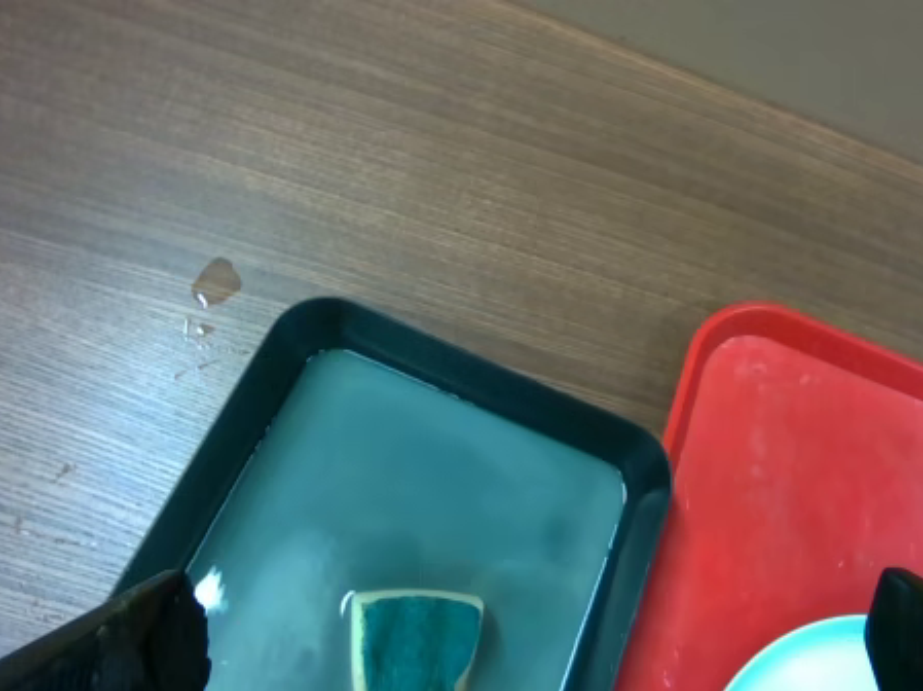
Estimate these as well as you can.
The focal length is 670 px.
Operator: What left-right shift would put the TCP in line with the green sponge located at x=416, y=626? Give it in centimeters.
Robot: About 4.7 cm left.
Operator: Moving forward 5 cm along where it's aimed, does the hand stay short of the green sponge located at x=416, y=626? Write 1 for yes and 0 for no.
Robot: 1
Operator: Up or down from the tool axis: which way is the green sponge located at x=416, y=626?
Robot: It's down in the gripper's frame.
